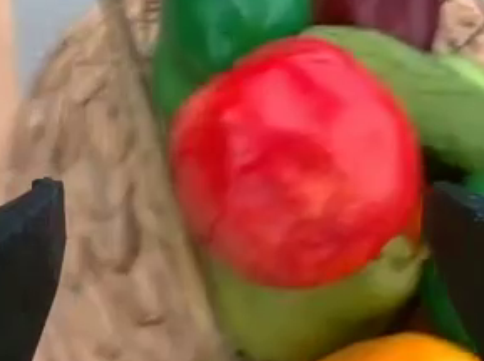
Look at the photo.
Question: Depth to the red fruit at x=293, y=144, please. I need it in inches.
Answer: 6.1in.

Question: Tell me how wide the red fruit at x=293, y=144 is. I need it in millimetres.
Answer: 76mm.

